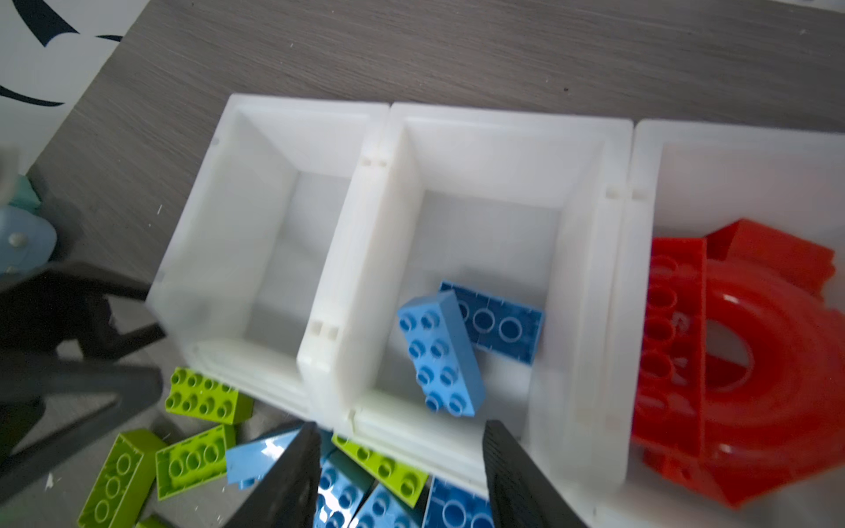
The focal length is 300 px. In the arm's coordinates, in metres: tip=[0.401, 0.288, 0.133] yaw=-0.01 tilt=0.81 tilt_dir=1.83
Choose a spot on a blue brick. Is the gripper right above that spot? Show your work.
Blue brick: pixel (441, 353)
Where the gripper would land: (439, 404)
Error right in the picture: about 0.005 m
Error up in the picture: about 0.026 m
Picture right, in the arm's axes = (cos(yaw), sin(yaw)) = (cos(-0.01), sin(-0.01)) = (1.000, -0.010)
Picture up, in the arm's axes = (-sin(yaw), cos(yaw)) = (0.010, 1.000)
Move = error right * picture right + error up * picture up = 0.005 * (1.000, -0.010) + 0.026 * (0.010, 1.000) = (0.005, 0.026) m
Target = tip + move = (0.401, 0.288) + (0.005, 0.026) = (0.406, 0.314) m
Length of the move = sqrt(0.005^2 + 0.026^2) = 0.026 m
Lined up (within 0.02 m)? 0.026 >= 0.02, so no
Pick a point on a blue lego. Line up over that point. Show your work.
Blue lego: pixel (503, 325)
Where the gripper would land: (439, 404)
Error right in the picture: about 0.040 m
Error up in the picture: about 0.041 m
Picture right, in the arm's axes = (cos(yaw), sin(yaw)) = (cos(-0.01), sin(-0.01)) = (1.000, -0.010)
Picture up, in the arm's axes = (-sin(yaw), cos(yaw)) = (0.010, 1.000)
Move = error right * picture right + error up * picture up = 0.040 * (1.000, -0.010) + 0.041 * (0.010, 1.000) = (0.040, 0.041) m
Target = tip + move = (0.401, 0.288) + (0.040, 0.041) = (0.441, 0.329) m
Length of the move = sqrt(0.040^2 + 0.041^2) = 0.057 m
Lined up to begin with (within 0.02 m)? 0.057 >= 0.02, so no
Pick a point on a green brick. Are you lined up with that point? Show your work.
Green brick: pixel (127, 474)
Where the gripper would land: (439, 404)
Error right in the picture: about -0.240 m
Error up in the picture: about -0.052 m
Picture right, in the arm's axes = (cos(yaw), sin(yaw)) = (cos(-0.01), sin(-0.01)) = (1.000, -0.010)
Picture up, in the arm's axes = (-sin(yaw), cos(yaw)) = (0.010, 1.000)
Move = error right * picture right + error up * picture up = -0.240 * (1.000, -0.010) + (-0.052) * (0.010, 1.000) = (-0.241, -0.050) m
Target = tip + move = (0.401, 0.288) + (-0.241, -0.050) = (0.160, 0.238) m
Length of the move = sqrt((-0.241)^2 + (-0.050)^2) = 0.246 m
Lined up (within 0.02 m)? 0.246 >= 0.02, so no
